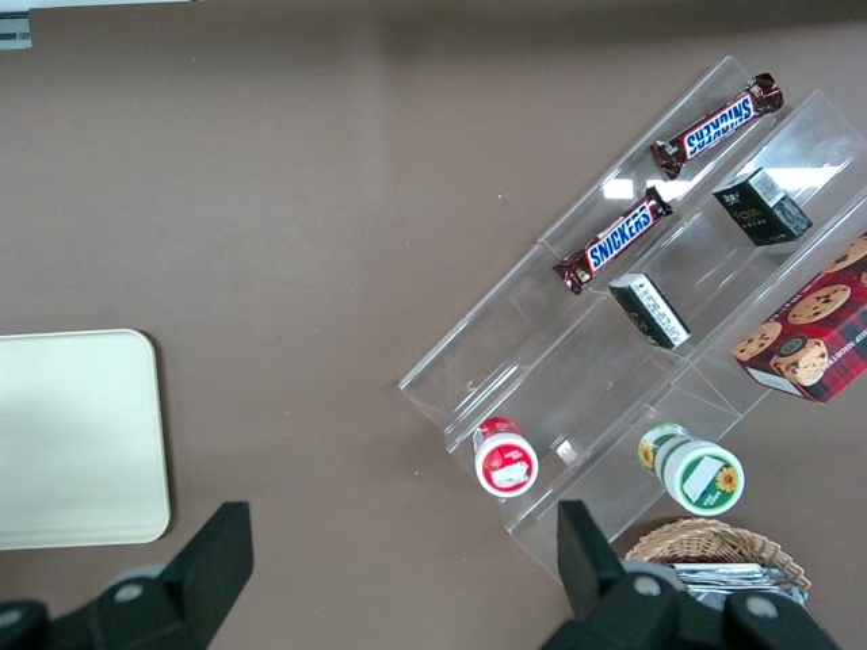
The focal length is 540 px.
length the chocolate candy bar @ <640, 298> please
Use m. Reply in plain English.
Along its longest axis, the chocolate candy bar @ <640, 298> measures 0.076 metres.
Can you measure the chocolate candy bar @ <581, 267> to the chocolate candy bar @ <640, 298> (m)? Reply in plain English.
The distance from the chocolate candy bar @ <581, 267> to the chocolate candy bar @ <640, 298> is 0.090 metres.
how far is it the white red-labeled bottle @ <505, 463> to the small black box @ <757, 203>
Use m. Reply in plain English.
Straight-line distance, the white red-labeled bottle @ <505, 463> to the small black box @ <757, 203>: 0.319 metres.
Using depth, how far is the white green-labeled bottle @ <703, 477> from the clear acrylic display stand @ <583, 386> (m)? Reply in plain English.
Measured in 3D, the distance from the white green-labeled bottle @ <703, 477> to the clear acrylic display stand @ <583, 386> is 0.245 metres.
